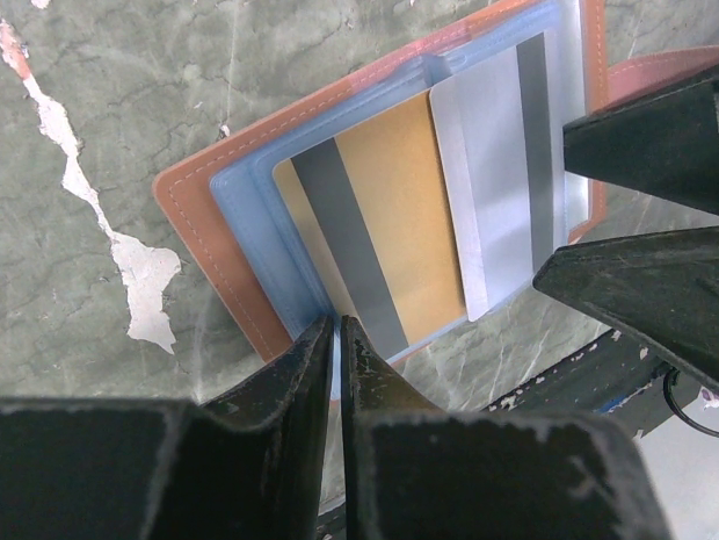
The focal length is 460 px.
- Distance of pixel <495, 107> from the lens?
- I'd say 13.7 cm.
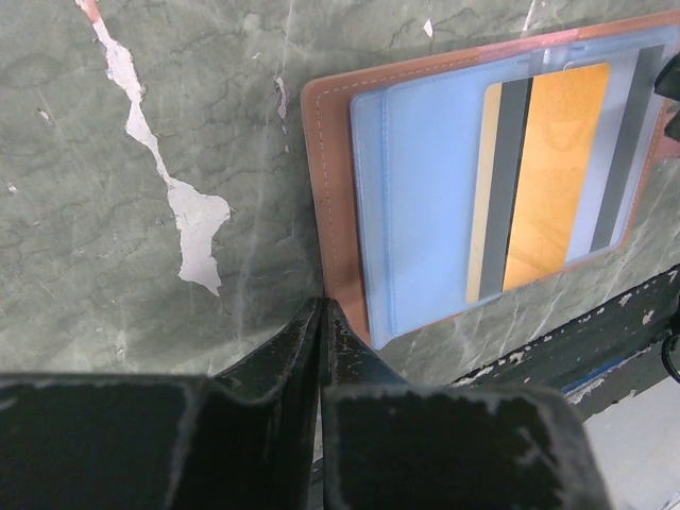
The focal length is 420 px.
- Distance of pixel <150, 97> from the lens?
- I'd say 10.0 cm.
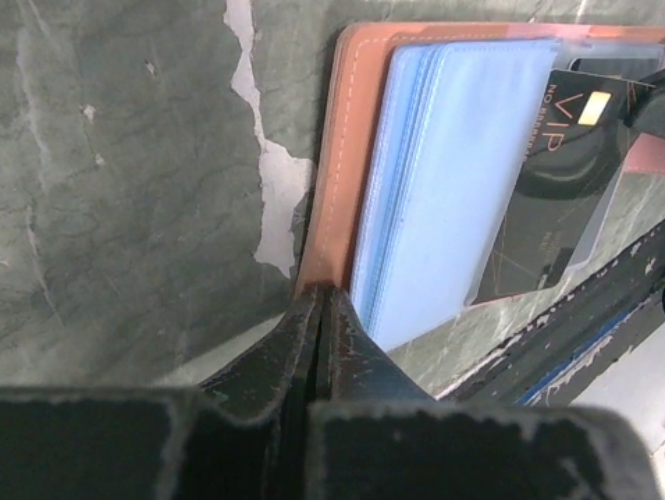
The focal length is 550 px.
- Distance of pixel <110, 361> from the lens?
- I'd say 12.5 cm.
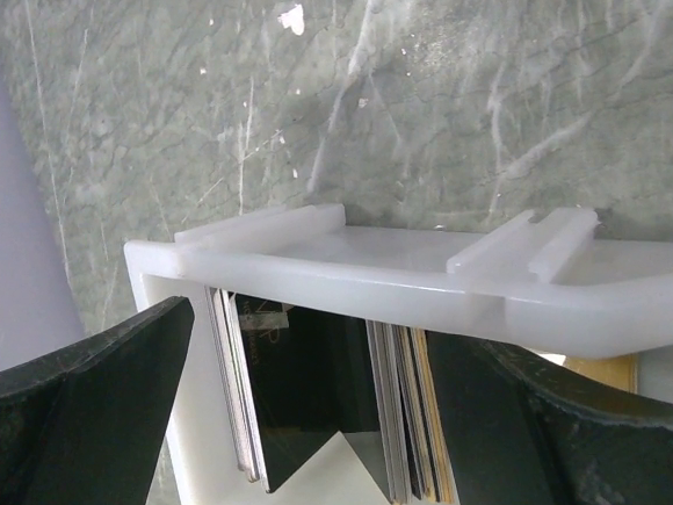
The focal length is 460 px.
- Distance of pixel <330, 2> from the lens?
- I'd say 17.1 cm.
